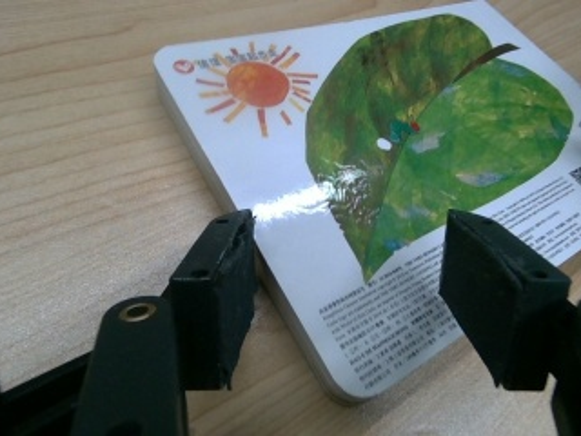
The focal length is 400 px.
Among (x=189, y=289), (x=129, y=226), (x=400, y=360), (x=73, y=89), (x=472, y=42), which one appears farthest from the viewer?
(x=472, y=42)

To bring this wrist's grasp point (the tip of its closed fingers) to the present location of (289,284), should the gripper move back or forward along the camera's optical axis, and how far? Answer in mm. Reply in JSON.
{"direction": "back", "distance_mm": 21}

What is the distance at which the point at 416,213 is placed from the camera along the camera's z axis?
0.362 ft

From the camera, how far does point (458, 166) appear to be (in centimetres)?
13.0

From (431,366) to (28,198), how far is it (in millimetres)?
121

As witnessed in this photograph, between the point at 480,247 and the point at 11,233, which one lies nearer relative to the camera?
the point at 480,247

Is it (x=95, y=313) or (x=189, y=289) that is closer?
(x=189, y=289)

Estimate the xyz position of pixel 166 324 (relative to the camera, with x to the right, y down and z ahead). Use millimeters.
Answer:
(-20, 17, 64)

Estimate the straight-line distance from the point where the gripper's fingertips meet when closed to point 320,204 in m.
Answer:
0.016

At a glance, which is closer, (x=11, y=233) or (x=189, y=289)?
(x=189, y=289)

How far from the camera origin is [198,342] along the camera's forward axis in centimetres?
7.0

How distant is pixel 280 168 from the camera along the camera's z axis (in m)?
0.109

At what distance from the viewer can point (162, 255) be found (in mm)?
112

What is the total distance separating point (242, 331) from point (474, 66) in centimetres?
15.7

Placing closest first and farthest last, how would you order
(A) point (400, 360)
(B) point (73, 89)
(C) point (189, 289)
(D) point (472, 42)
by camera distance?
1. (C) point (189, 289)
2. (A) point (400, 360)
3. (B) point (73, 89)
4. (D) point (472, 42)

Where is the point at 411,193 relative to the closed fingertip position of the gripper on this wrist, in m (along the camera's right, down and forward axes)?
(0.020, -0.015, 0.002)

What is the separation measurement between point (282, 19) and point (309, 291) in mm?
144

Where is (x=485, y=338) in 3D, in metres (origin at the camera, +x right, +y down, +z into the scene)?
(0.038, 0.023, 0.074)

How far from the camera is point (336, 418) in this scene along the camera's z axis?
0.095 m

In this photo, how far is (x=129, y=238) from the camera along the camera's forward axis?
0.113 metres

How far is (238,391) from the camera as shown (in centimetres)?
9.7

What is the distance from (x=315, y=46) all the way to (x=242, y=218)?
96 mm

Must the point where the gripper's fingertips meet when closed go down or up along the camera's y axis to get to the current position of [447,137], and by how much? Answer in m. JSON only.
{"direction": "up", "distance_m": 0.037}

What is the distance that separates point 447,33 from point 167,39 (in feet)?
0.408

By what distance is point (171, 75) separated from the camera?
122 millimetres

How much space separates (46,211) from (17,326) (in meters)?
0.032

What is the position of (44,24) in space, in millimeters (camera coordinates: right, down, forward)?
(-91, -72, 150)
